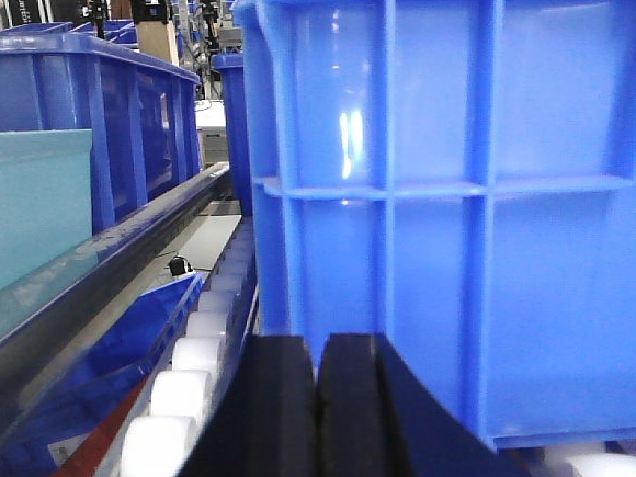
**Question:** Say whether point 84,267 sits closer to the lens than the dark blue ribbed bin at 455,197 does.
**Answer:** No

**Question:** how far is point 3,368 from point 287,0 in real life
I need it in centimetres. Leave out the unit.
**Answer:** 22.2

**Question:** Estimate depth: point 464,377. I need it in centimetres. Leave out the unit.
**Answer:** 20.8

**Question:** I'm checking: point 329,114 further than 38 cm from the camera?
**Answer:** No

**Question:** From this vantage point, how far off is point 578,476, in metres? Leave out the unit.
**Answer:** 0.214

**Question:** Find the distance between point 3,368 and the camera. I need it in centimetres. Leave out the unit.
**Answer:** 26.4

